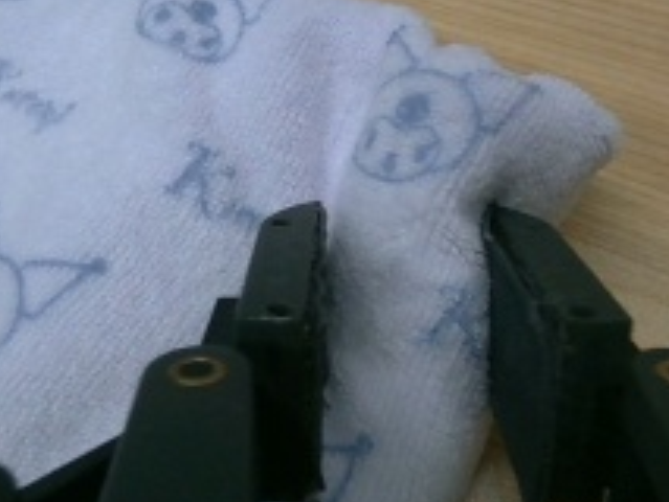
Query: When you look at this photo, can you tell me which of the two, pixel (193, 127) or pixel (343, 224), is positioned farther away from the camera that took it? Tell me briefly.
Result: Pixel (193, 127) is the farther one.
Query: How long would a straight line from pixel (343, 224) to pixel (500, 287) be? Tell me briefly.
Result: The distance is about 2.0 cm.
Query: Range to pixel (456, 123)? Tell me briefly.
Result: About 9.5 cm from the camera.
Query: Estimate the camera's range to pixel (500, 287). Tell me briefly.
Result: It's about 7.7 cm away.
Query: Pixel (193, 331) — depth? Tell me briefly.
Result: Estimated at 9.2 cm.
Query: does the camera sit more than 5.2 cm from pixel (598, 152)
(Y/N)
Result: Y.
Query: How far into the scene is pixel (585, 453), counting from the camera? Tell me briefly.
Result: Its depth is about 6.8 cm.
